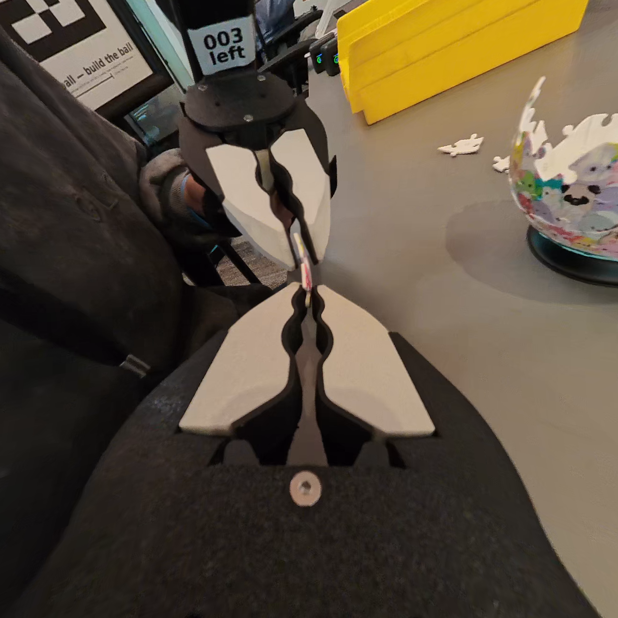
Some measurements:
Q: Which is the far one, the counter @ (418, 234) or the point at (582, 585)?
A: counter @ (418, 234)
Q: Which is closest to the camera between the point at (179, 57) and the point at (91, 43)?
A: point at (91, 43)
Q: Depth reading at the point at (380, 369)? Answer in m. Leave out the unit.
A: 0.080
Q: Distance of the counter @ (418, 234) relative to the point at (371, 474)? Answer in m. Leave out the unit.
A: 0.236
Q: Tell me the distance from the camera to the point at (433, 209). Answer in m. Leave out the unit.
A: 0.254
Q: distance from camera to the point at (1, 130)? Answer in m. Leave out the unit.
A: 0.162
